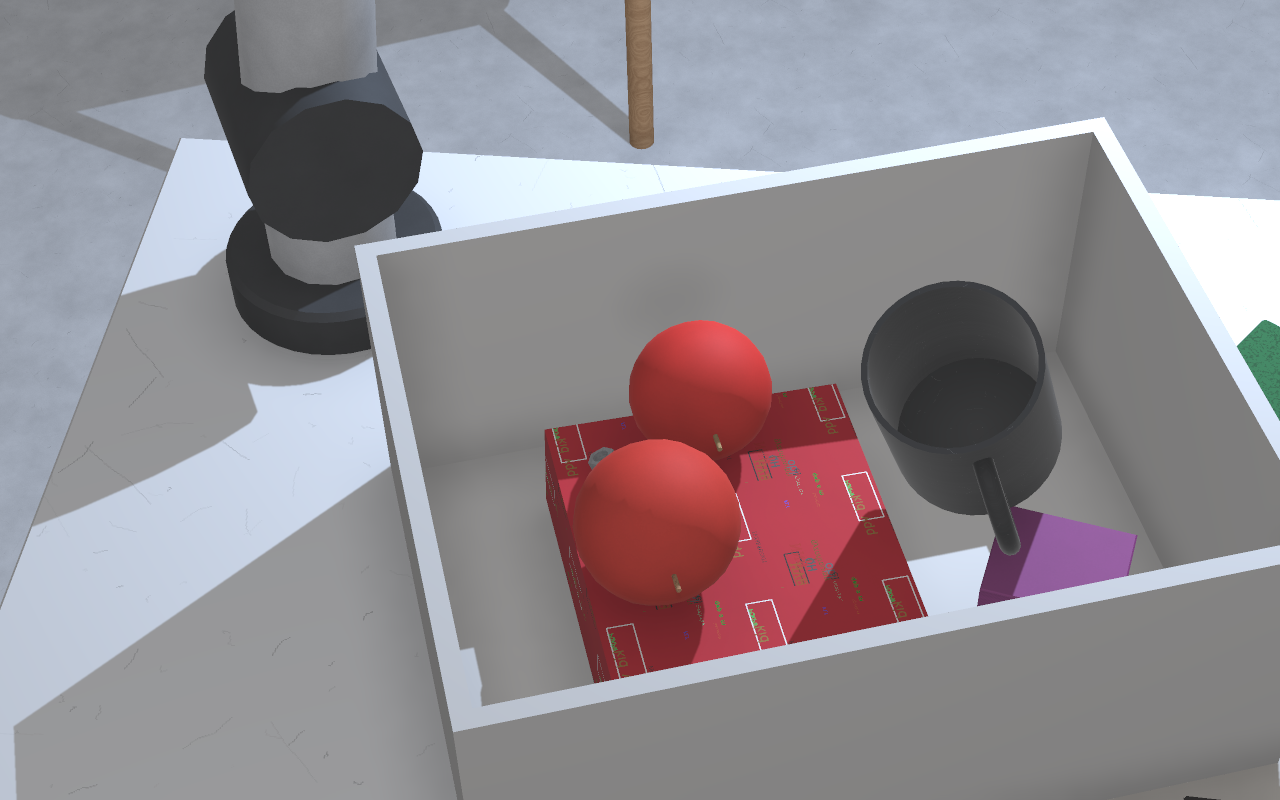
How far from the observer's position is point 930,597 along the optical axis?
114.5 cm

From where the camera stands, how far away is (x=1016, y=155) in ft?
3.739

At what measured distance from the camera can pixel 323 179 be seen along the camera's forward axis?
118.8cm

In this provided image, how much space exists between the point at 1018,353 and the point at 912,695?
201mm

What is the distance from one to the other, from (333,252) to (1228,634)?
1.815ft

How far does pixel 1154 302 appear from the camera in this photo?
1.099 meters

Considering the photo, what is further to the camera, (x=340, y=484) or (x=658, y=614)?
(x=340, y=484)

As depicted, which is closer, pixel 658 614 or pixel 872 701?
pixel 872 701

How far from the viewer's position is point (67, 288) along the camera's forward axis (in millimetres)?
2329

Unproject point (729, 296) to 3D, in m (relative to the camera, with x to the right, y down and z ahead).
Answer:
(0.048, -0.056, 1.168)

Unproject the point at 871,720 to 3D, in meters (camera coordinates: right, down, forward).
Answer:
(0.103, 0.142, 0.962)

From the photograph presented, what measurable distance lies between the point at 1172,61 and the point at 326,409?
1.576m

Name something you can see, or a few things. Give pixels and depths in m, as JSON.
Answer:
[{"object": "mug", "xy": [962, 396], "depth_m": 1.095}]

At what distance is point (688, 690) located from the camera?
91.3cm

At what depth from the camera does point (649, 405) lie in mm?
1092

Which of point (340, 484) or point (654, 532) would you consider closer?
point (654, 532)

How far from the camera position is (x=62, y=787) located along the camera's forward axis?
1.082 meters

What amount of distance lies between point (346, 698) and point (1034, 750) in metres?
0.350
